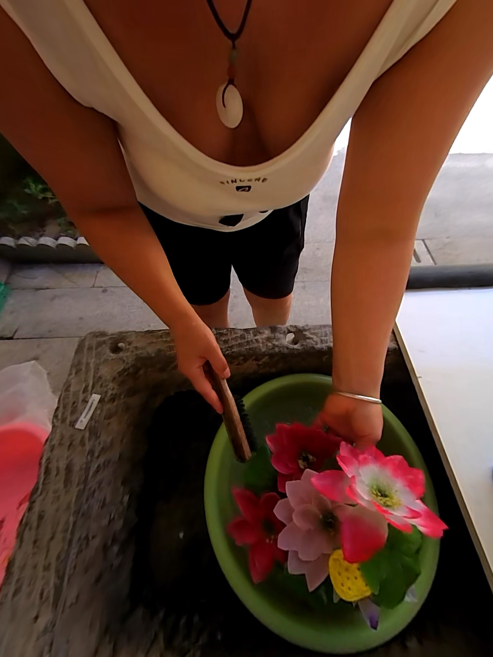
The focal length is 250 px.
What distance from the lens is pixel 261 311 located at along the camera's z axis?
29.54 inches

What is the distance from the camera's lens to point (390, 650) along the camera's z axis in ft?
1.148

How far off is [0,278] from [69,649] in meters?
1.606

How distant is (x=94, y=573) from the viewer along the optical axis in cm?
37.3

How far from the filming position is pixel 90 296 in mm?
1339

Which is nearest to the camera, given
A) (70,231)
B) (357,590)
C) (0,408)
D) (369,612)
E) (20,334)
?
(357,590)

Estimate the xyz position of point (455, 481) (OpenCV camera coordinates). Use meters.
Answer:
(0.303, 0.222, 0.361)

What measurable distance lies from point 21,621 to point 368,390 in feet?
1.719

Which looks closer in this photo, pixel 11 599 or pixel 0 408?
pixel 11 599

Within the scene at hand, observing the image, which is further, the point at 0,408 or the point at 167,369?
the point at 0,408

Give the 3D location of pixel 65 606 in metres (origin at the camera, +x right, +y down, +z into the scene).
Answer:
(-0.236, 0.363, 0.325)

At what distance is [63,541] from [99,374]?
24.0cm

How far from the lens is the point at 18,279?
138.7 cm

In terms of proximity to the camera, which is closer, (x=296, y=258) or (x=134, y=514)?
(x=134, y=514)

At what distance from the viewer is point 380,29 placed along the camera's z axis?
0.547 ft

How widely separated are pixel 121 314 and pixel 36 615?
111.1cm

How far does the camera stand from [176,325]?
37.3 cm

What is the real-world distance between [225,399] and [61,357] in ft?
3.699

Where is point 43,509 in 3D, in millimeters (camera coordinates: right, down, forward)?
(-294, 262, 360)

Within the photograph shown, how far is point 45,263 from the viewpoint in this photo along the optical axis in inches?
56.33

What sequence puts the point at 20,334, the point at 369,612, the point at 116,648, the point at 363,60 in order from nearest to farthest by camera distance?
the point at 363,60
the point at 369,612
the point at 116,648
the point at 20,334

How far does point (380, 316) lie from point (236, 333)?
0.260 m

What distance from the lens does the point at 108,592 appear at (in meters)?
0.392
